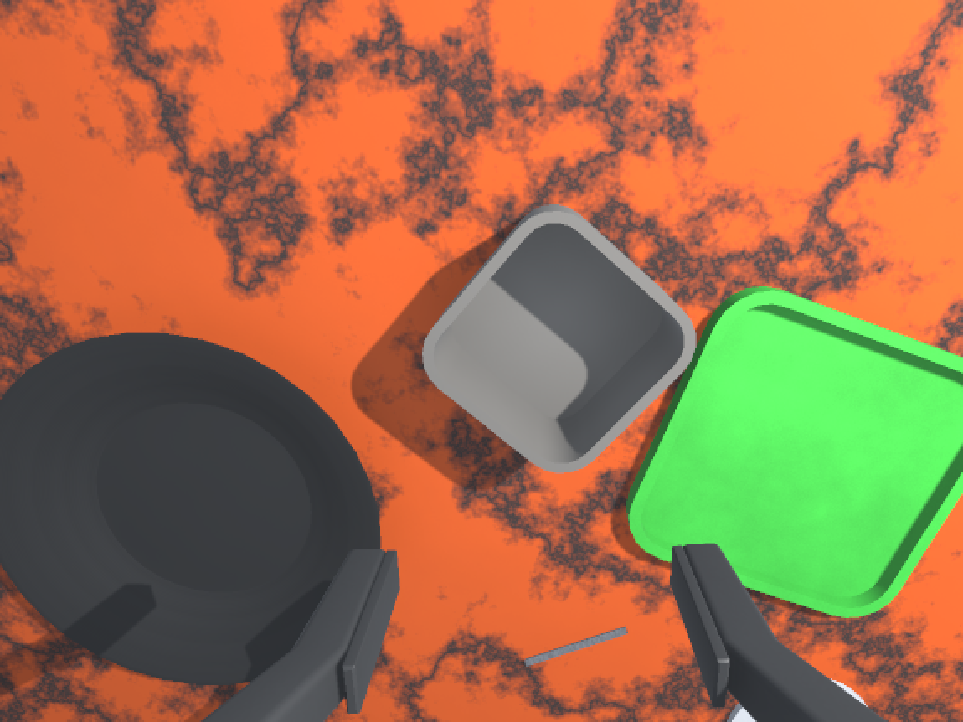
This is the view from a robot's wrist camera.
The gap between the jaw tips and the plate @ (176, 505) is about 25.6cm.
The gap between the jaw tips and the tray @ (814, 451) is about 20.9cm.
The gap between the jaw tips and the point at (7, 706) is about 42.4cm.
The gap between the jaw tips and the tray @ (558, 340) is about 14.8cm.
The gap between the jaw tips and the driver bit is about 22.6cm.
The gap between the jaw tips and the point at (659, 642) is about 23.8cm.
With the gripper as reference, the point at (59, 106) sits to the left.
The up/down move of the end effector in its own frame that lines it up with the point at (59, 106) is 12.1cm up.
